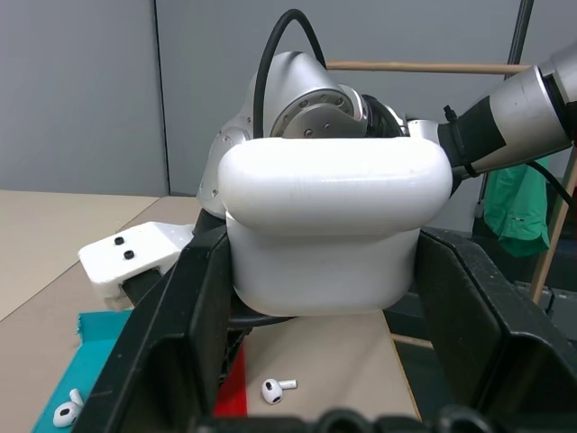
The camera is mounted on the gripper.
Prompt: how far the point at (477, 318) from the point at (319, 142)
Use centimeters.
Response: 4.9

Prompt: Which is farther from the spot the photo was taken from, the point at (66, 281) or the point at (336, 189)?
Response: point at (66, 281)

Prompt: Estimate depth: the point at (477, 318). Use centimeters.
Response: 6.5

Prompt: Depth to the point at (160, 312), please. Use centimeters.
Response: 6.4

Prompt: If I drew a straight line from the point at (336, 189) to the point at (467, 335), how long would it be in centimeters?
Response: 3.8

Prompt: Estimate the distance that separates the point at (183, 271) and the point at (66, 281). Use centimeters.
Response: 36.7

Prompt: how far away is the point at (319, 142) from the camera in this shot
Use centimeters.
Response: 8.2

